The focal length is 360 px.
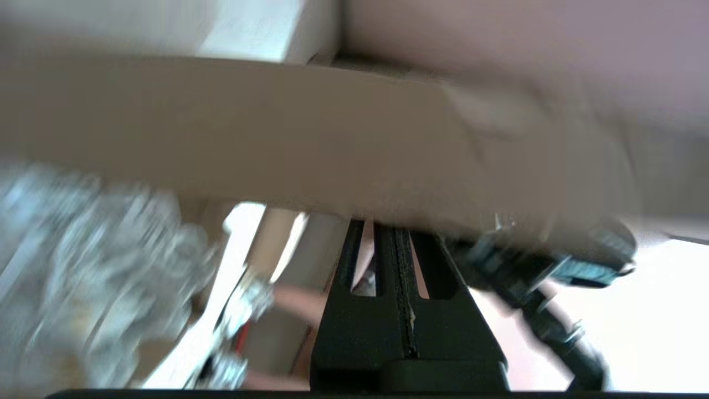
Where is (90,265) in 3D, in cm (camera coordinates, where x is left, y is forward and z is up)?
(20.9, 28.2, -4.7)

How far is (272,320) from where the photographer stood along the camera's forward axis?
124.6cm

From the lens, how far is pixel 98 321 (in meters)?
0.288

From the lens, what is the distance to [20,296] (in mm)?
236

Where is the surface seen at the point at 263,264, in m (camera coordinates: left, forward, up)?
(0.268, 1.059, -0.173)

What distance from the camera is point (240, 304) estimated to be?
1037 millimetres

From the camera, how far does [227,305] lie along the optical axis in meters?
1.024

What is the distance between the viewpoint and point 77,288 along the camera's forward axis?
0.896 feet

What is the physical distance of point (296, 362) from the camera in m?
1.241

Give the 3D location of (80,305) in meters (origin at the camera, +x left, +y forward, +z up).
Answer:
(0.211, 0.275, -0.077)

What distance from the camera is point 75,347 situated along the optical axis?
10.72 inches

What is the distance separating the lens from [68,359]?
268 mm
